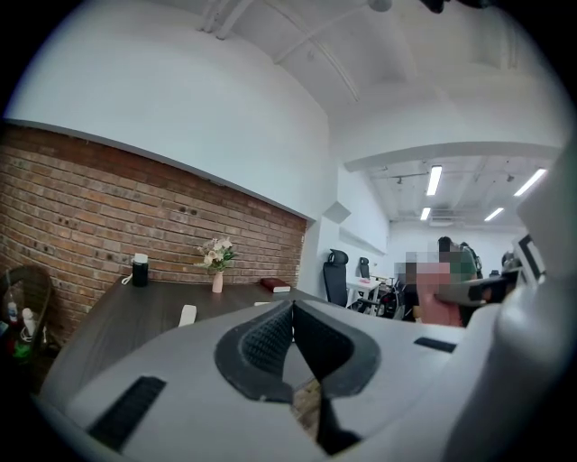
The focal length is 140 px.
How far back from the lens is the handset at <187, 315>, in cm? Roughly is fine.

Approximately 36cm.

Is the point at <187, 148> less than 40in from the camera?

Yep.

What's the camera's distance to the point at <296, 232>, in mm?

Roughly 1380mm from the viewpoint.

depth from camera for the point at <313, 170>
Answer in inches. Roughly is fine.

53in or so.

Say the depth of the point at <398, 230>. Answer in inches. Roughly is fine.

Depth: 181in.

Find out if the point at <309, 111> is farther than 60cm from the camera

Yep.

